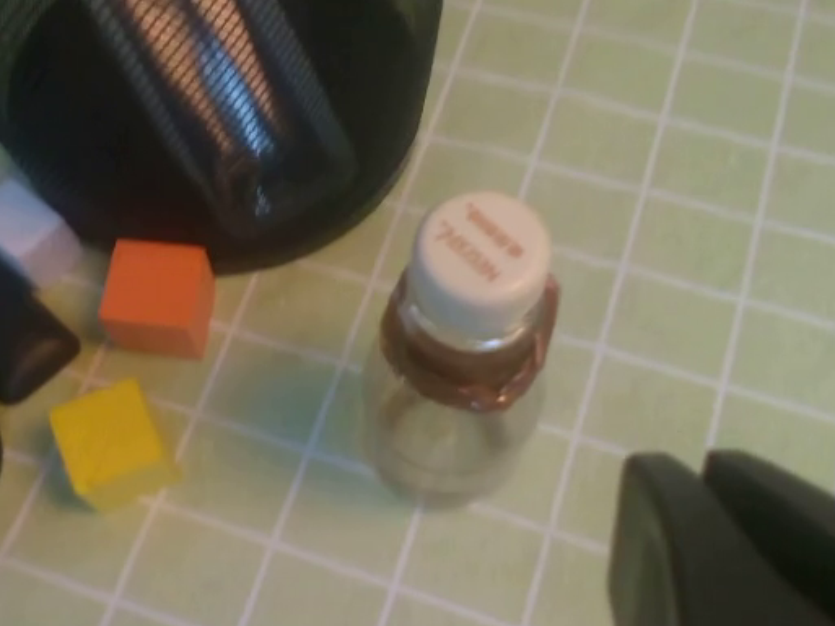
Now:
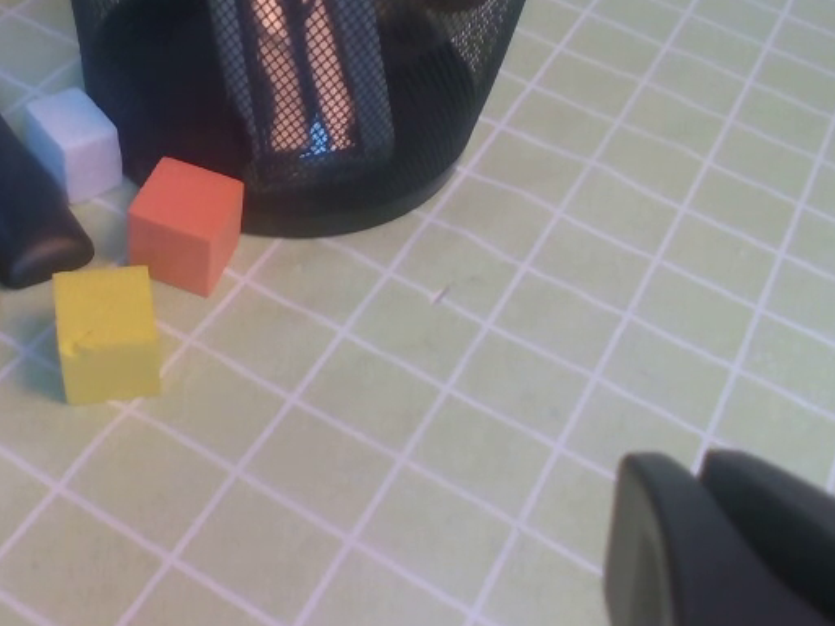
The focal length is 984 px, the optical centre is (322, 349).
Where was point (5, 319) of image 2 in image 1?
[17, 436]
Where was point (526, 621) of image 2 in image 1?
out of view
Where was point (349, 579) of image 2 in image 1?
out of view
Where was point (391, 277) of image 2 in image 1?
[375, 287]
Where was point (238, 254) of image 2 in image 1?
[219, 300]
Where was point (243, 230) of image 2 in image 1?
[220, 273]
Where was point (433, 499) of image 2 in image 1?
[463, 525]
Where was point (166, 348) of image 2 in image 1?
[176, 428]
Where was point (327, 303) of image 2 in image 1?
[320, 334]
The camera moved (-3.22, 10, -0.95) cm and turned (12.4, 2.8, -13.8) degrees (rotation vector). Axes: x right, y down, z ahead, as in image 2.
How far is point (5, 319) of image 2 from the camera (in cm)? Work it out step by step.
In image 1: (17, 436)
Lens distortion: small
Without the rotation = (17, 436) rotated by (-12.4, -2.8, 13.8) degrees = (-87, 572)
Disparity in y = 572 - 319 = 253 px
Pixels from centre = 572 - 349 = 223 px
Depth = (focal length * move down - pixels from centre * move ahead) / disparity = (984 * 10 - 223 * (-0.95)) / 253 = (9840 - (-211.85)) / 253 = 10051.85 / 253 = 39.7 cm
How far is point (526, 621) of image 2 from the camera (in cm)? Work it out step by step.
In image 1: out of view, so can't triangulate
Depth ~ 34.3 cm
